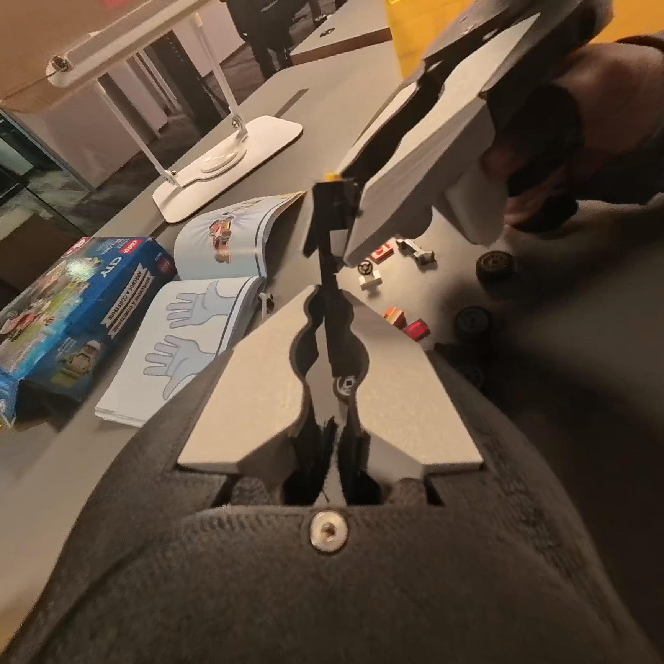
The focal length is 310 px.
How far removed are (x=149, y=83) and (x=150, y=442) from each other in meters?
5.096

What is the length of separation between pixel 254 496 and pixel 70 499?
0.239 m

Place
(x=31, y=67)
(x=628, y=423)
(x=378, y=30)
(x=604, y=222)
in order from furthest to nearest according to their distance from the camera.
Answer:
(x=378, y=30), (x=31, y=67), (x=604, y=222), (x=628, y=423)

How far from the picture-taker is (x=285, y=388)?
0.082 metres

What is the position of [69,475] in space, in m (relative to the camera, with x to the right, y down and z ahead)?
(-0.189, 0.103, 0.226)

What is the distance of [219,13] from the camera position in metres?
3.667

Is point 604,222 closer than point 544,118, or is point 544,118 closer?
point 544,118

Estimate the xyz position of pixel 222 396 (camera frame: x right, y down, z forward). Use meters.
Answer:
(-0.028, 0.016, 0.080)

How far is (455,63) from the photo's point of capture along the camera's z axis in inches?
5.44

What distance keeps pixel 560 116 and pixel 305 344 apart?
12.4 cm

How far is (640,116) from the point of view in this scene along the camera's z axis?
125 millimetres

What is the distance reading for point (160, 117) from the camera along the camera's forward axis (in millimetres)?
3485

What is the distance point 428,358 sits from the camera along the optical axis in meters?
0.093

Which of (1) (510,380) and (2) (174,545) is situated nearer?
(2) (174,545)

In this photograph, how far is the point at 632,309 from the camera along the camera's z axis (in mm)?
153

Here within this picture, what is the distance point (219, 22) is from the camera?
3707 mm

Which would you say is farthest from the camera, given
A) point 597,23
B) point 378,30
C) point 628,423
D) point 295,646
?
point 378,30

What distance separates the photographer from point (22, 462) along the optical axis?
25.2 cm

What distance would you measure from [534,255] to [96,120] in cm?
430.3

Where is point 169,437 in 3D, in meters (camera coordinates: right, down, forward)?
(-0.036, 0.024, 0.070)

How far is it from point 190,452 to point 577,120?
6.57 inches

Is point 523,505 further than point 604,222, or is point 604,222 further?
point 604,222

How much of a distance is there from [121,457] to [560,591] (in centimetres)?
8.1
